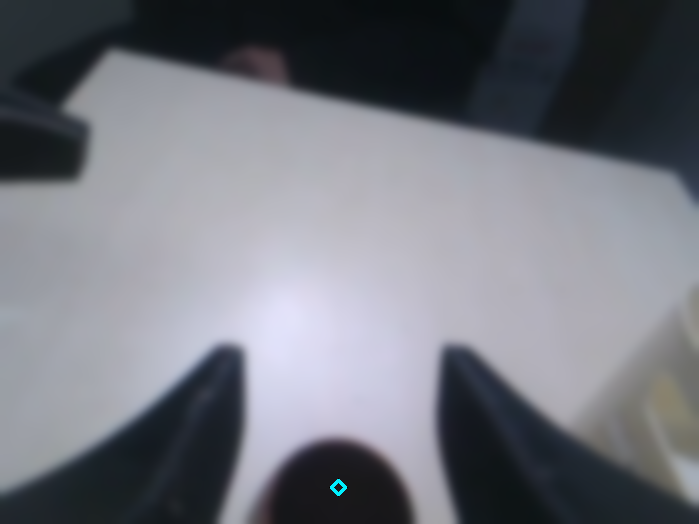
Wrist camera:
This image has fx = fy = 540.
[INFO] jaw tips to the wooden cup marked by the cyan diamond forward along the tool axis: 108 mm
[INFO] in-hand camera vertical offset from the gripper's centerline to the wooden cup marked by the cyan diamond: 138 mm down
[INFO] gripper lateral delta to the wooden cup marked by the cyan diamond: 3 mm left
